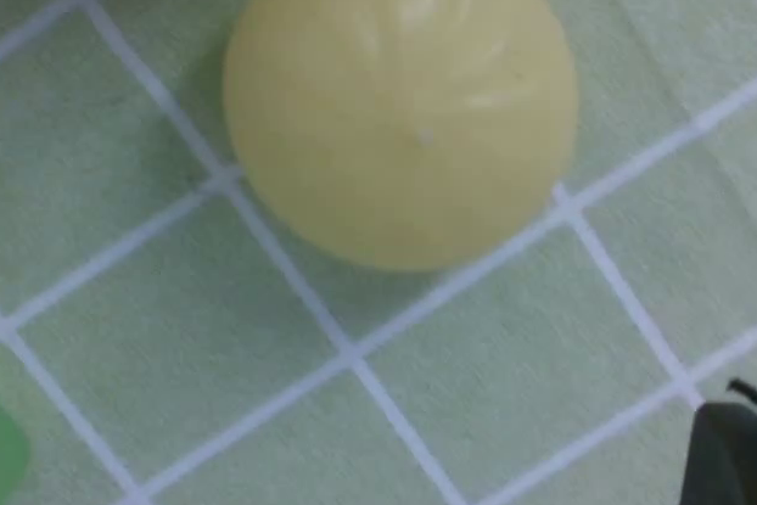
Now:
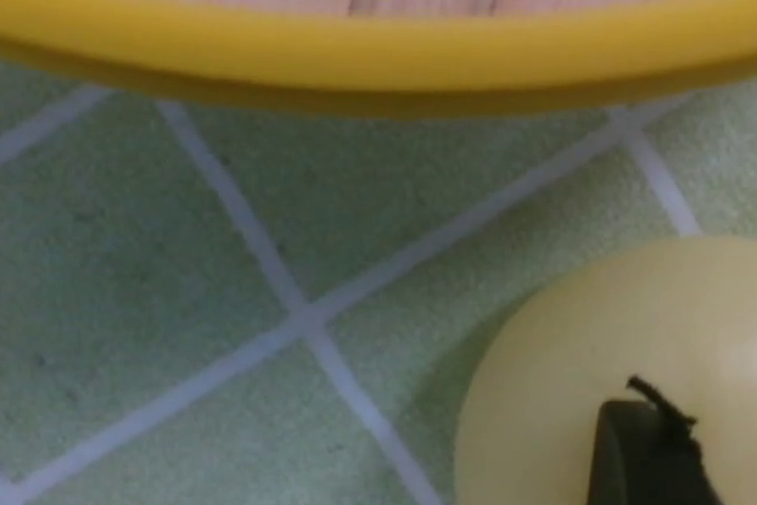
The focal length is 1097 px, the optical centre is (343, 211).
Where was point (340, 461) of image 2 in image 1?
[118, 108]
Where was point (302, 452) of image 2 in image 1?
[88, 101]
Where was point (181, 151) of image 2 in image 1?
out of view
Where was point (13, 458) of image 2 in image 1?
out of view
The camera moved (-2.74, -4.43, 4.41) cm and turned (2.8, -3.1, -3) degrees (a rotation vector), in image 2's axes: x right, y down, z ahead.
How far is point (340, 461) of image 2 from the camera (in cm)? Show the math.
Match in image 1: (118, 108)
Lens distortion: small
Without the rotation = (118, 108) rotated by (-2.8, 3.1, 3) degrees = (184, 153)
Parallax in y = 153 - 461 = -308 px
Pixels from centre = 153 - 211 = -58 px
Depth = (focal length * move down - pixels from centre * move ahead) / parallax = (1097 * (-4.43) - (-58) * 4.41) / (-308) = (-4859.71 - (-255.78)) / (-308) = -4603.93 / (-308) = 14.9 cm
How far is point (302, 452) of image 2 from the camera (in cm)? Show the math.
Match in image 1: (88, 101)
Lens distortion: small
Without the rotation = (88, 101) rotated by (-2.8, 3.1, 3) degrees = (155, 144)
Parallax in y = 144 - 452 = -308 px
Pixels from centre = 144 - 211 = -67 px
Depth = (focal length * move down - pixels from centre * move ahead) / parallax = (1097 * (-4.43) - (-67) * 4.41) / (-308) = (-4859.71 - (-295.47)) / (-308) = -4564.24 / (-308) = 14.8 cm
